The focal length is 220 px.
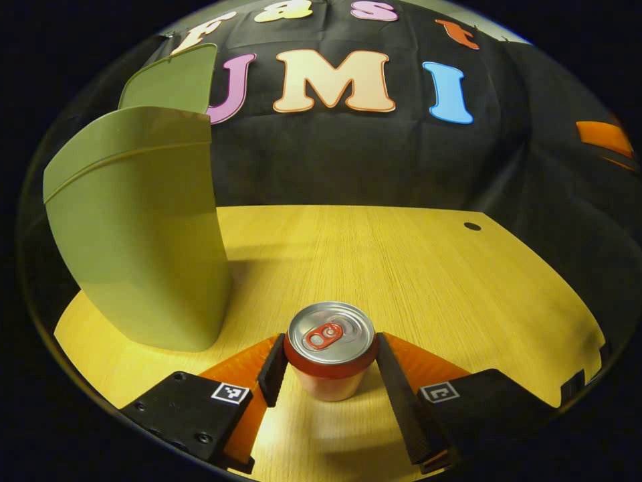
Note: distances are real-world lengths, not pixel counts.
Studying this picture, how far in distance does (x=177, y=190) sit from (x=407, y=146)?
60.0 centimetres

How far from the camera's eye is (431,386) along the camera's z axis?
0.061 meters

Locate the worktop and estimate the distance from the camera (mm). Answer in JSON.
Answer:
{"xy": [414, 268], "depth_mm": 340}

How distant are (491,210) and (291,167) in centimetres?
67.5

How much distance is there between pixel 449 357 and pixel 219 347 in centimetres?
27.4

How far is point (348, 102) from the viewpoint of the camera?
1.568 ft

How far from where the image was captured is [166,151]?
0.127m

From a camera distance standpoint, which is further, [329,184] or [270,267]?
[329,184]

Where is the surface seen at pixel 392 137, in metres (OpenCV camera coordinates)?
(0.203, -0.342, 0.527)

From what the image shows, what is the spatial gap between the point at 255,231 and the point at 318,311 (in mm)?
396

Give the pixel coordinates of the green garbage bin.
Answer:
(140, 235)

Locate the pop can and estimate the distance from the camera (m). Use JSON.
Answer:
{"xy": [329, 347], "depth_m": 0.106}

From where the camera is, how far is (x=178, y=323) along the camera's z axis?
169 mm

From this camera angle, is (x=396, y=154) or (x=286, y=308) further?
(x=396, y=154)

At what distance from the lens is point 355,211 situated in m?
0.576

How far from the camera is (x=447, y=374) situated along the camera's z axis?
0.071 m

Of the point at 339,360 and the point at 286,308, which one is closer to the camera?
the point at 339,360

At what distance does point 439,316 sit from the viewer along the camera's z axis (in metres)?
0.240

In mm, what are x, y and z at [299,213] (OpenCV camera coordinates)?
(-60, -86, 578)

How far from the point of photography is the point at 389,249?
15.77 inches
